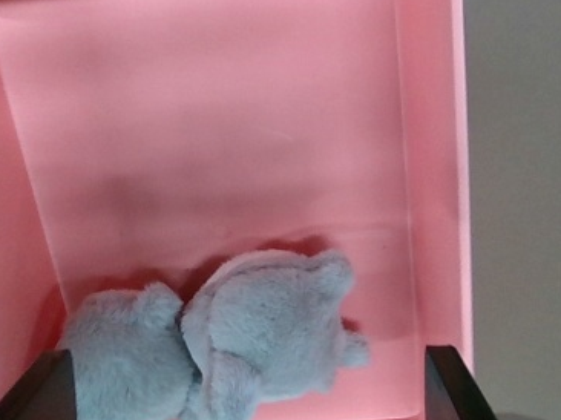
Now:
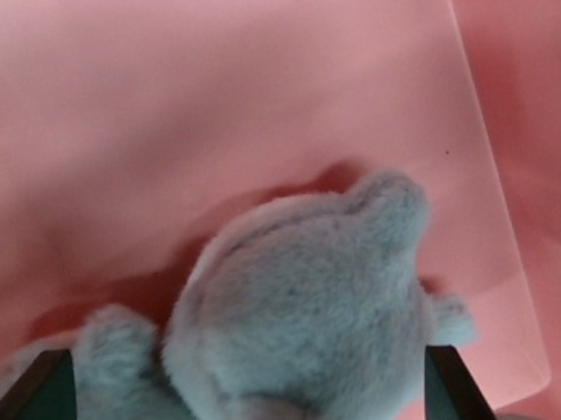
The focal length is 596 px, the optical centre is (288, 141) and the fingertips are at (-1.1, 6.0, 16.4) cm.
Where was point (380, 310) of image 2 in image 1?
[308, 328]
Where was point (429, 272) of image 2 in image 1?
[352, 317]
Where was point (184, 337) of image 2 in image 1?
[199, 313]
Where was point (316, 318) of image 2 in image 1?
[271, 322]
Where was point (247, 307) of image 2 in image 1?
[237, 306]
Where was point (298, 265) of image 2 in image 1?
[270, 292]
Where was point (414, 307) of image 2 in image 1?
[329, 333]
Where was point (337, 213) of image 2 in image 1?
[301, 269]
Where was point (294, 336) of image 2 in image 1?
[257, 328]
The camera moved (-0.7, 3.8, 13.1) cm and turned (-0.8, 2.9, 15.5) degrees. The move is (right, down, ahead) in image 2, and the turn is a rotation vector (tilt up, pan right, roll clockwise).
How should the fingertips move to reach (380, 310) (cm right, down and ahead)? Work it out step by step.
In image 1: (308, 328)
Lens distortion: small
Corrected for the turn = (308, 328) rotated by (0.8, -2.9, -15.5) degrees = (326, 311)
Parallax in x = 326 − 380 = -54 px
Pixels from centre = 326 − 288 = 38 px
Depth = (focal length × move right − pixels from centre × move ahead) ÷ parallax = (596 × (-0.7) − 38 × 13.1) ÷ (-54) = (-417.2 − 497.8) ÷ (-54) = -915 ÷ (-54) = 16.9 cm
Right of the camera = (x − centre x) × depth ÷ focal length = (380 − 288) × 16.9 ÷ 596 = 2.6 cm
Down from the camera = (y − centre y) × depth ÷ focal length = (310 − 141) × 16.9 ÷ 596 = 4.8 cm
From the fingertips = (right, down, depth) − fingertips = (2.6, 4.8, 16.9) − (-1.1, 6.0, 16.4) = (3.7, -1.2, 0.5) cm
Between the fingers? maybe
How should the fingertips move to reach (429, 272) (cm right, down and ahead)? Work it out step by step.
In image 1: (352, 317)
Lens distortion: small
Corrected for the turn = (352, 317) rotated by (0.8, -2.9, -15.5) degrees = (365, 288)
Parallax in x = 365 − 429 = -64 px
Pixels from centre = 365 − 288 = 77 px
Depth = (focal length × move right − pixels from centre × move ahead) ÷ parallax = (596 × (-0.7) − 77 × 13.1) ÷ (-64) = (-417.2 − 1008.7) ÷ (-64) = -1425.9 ÷ (-64) = 22.3 cm
Right of the camera = (x − centre x) × depth ÷ focal length = (429 − 288) × 22.3 ÷ 596 = 5.3 cm
Down from the camera = (y − centre y) × depth ÷ focal length = (272 − 141) × 22.3 ÷ 596 = 4.9 cm
From the fingertips = (right, down, depth) − fingertips = (5.3, 4.9, 22.3) − (-1.1, 6.0, 16.4) = (6.4, -1.1, 5.9) cm
Between the fingers? no
